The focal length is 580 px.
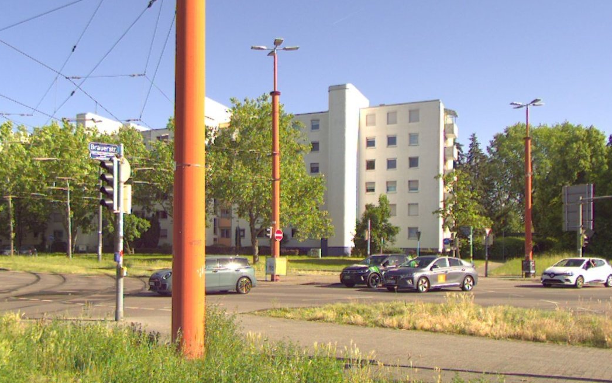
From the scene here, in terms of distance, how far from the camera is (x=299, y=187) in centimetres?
5696

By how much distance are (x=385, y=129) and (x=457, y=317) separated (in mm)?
64593

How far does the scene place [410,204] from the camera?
73573 millimetres

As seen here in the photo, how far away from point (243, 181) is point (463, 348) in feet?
141

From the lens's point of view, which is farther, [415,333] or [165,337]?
[415,333]

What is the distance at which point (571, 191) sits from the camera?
45.1 meters

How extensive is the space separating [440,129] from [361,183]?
38.0ft

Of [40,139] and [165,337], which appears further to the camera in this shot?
[40,139]

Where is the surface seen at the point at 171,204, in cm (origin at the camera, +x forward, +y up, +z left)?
(744, -15, 177)

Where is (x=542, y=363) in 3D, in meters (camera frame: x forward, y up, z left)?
(8.09, -2.22, -3.12)

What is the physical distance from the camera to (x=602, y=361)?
839 cm

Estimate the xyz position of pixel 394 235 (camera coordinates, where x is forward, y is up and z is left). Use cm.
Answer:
(7379, -532, -1066)

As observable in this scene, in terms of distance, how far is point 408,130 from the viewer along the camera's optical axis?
74574 mm

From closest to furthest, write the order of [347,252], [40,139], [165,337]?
[165,337] → [40,139] → [347,252]

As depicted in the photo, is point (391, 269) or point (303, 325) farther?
point (391, 269)

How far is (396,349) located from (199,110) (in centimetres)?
447

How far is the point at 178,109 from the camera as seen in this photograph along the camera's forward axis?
753 cm

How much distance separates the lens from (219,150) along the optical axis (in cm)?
5858

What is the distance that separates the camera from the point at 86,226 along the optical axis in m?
71.6

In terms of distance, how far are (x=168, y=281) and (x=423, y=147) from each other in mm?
68341

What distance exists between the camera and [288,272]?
1387 inches

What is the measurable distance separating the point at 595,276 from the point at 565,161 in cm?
5438

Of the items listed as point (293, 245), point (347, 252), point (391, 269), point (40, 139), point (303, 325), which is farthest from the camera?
point (293, 245)
